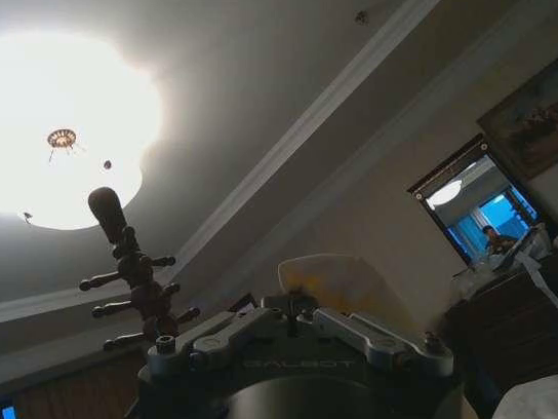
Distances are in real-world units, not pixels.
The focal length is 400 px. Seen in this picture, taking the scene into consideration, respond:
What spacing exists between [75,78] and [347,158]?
267.0 cm

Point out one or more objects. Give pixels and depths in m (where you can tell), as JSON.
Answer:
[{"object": "coat stand", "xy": [132, 270], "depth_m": 1.056}, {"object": "garment", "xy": [337, 280]}]

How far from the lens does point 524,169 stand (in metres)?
3.118

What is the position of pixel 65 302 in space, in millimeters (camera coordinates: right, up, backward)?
(-1874, -815, -3432)

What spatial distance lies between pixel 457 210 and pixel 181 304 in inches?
140.40

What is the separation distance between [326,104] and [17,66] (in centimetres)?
201.4

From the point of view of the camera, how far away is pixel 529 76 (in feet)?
10.088

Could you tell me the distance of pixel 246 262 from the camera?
498.3cm

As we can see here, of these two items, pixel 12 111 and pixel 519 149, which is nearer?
pixel 12 111

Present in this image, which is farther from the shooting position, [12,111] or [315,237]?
[315,237]

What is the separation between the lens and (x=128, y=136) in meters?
2.232

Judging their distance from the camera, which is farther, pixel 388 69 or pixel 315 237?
pixel 315 237

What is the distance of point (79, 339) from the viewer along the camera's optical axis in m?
4.240

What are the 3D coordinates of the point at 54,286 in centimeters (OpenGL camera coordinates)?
(-189.5, -64.7, -330.9)

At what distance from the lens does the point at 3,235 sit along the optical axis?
2424 mm

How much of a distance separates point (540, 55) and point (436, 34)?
87.0cm

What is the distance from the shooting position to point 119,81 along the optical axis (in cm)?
191.6

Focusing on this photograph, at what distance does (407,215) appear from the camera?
370.4 cm
